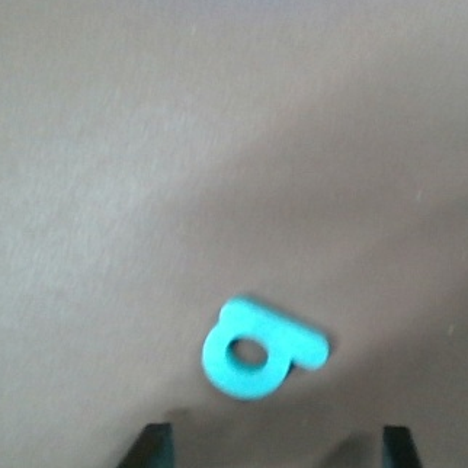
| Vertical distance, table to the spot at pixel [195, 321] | 0.0 cm |
